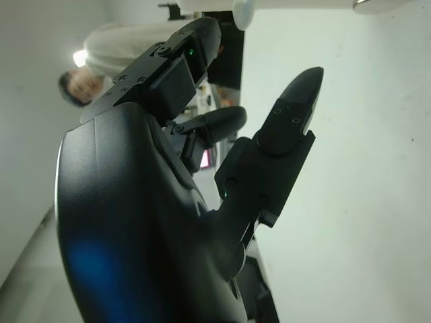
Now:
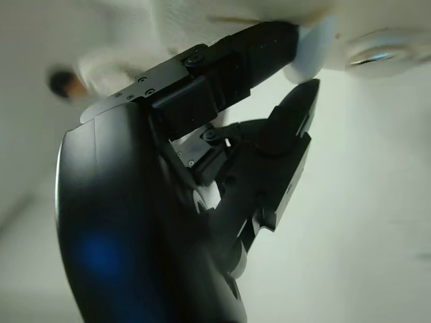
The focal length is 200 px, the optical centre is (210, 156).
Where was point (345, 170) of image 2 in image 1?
[401, 79]
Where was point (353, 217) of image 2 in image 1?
[410, 122]
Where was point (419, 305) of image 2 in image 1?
out of view
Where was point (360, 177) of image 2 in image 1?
[417, 81]
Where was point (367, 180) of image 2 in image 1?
[424, 83]
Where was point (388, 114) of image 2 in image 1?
out of view
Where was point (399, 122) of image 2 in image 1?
out of view
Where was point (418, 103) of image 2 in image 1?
out of view
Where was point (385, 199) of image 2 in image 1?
out of view
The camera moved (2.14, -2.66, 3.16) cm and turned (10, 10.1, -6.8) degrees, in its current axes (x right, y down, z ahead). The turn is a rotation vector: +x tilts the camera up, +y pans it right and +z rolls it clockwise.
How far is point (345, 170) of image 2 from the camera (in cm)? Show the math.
Same point in image 1: (401, 79)
Lens distortion: too large to triangulate
Depth ≈ 16.0 cm
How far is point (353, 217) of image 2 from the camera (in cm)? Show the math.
Same point in image 1: (410, 122)
Lens distortion: small
Without the rotation = (410, 122) rotated by (-10, -10.1, 6.8) degrees = (349, 178)
Parallax in y = 178 - 217 = -39 px
Pixels from centre = 178 - 156 = 22 px
Depth = (focal length * move down - pixels from centre * move ahead) / parallax = (200 * (-2.66) - 22 * 3.16) / (-39) = (-532 - 69.52) / (-39) = -601.52 / (-39) = 15.4 cm
